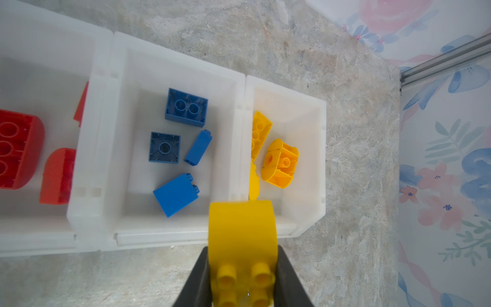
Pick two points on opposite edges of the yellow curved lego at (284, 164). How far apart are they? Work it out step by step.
Physical span ≈ 4.6 cm
Opposite edges: (265, 158), (295, 168)
Apparent span = √((295 − 265)² + (168 − 158)²) = 32 px
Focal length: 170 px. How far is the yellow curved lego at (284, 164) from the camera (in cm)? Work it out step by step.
Distance = focal length × physical span ÷ apparent span = 170 × 4.6 ÷ 32 = 24.4 cm
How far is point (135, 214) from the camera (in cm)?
20.3
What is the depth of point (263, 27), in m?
0.30
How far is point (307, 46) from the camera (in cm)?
34.0
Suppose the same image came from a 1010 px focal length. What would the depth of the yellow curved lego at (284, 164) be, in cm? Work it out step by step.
Distance = focal length × physical span ÷ apparent span = 1010 × 4.6 ÷ 32 = 145.2 cm
